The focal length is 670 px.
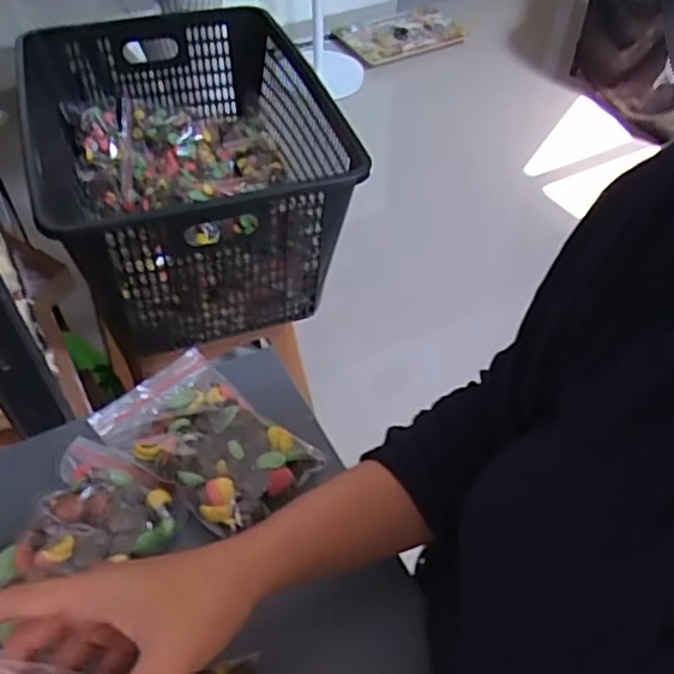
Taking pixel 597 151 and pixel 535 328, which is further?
pixel 597 151

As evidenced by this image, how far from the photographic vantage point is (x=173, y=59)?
1.312 m

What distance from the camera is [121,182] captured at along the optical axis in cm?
123.8

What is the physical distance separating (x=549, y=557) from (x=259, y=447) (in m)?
0.212

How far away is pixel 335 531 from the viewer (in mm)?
345

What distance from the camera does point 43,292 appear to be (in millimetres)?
1176

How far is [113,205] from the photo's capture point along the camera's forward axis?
48.08 inches

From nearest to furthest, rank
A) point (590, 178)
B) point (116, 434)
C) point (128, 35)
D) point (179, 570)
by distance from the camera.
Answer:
1. point (179, 570)
2. point (116, 434)
3. point (128, 35)
4. point (590, 178)

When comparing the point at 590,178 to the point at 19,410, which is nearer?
the point at 19,410

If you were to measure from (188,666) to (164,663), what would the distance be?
0.034 feet

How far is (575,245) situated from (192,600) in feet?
0.788

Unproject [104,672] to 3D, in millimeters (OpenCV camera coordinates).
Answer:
(-112, 161, 324)

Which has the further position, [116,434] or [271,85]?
[271,85]

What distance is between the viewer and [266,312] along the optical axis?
109.3cm

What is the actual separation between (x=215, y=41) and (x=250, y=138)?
20.4 centimetres

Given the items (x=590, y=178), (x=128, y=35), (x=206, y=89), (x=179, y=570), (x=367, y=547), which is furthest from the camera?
(x=590, y=178)

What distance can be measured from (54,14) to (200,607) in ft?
4.855

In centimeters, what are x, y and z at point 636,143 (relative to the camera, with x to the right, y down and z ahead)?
(105.1, -68.0, 236.2)

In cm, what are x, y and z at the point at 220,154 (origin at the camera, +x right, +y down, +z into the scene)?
(-22.3, -34.9, 128.5)

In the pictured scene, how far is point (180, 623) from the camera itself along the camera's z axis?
29.8cm

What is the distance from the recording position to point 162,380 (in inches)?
20.06

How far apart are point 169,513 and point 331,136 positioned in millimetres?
717

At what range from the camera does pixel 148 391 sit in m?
0.503
